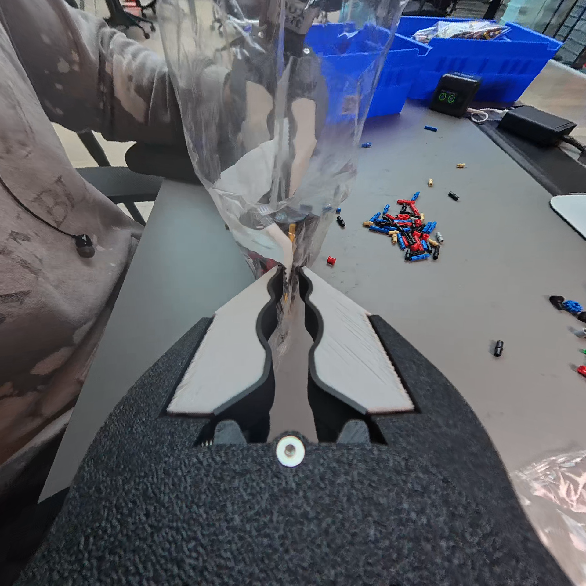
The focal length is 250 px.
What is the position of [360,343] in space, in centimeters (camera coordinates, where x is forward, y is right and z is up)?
(8.4, 2.3, -1.7)

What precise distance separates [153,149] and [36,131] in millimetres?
185

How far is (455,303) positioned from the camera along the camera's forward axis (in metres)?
0.254

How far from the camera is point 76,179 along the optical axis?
0.788 feet

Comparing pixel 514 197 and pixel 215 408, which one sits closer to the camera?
pixel 215 408

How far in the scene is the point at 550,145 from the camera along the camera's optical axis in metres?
0.460

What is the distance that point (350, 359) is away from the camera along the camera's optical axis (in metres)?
0.078

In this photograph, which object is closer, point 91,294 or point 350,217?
point 91,294

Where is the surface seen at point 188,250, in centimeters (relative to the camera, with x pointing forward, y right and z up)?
(28.2, -12.0, 4.9)

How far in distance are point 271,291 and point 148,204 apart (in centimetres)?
159.2

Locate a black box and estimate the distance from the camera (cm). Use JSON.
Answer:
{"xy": [453, 93], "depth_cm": 50.0}

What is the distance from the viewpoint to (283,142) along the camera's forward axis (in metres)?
0.101

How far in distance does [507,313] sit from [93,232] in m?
0.434

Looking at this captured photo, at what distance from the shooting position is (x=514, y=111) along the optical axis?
1.576ft

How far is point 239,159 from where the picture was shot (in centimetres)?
11.2

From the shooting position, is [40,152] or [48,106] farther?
[48,106]

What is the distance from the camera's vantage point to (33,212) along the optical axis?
19.5 centimetres

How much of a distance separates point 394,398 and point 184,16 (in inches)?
5.76
